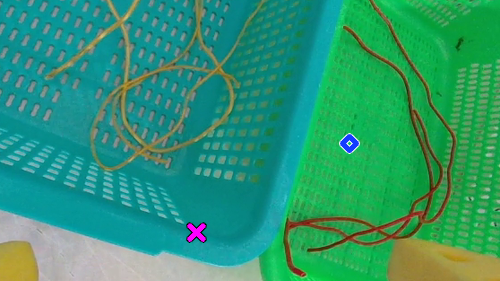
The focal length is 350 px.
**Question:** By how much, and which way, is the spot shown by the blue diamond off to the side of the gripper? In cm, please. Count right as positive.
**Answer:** +14.2

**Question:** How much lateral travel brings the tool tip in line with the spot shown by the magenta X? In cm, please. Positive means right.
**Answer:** -0.7

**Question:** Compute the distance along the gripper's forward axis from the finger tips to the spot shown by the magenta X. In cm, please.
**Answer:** 7.4

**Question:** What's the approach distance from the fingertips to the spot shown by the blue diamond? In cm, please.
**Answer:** 24.4

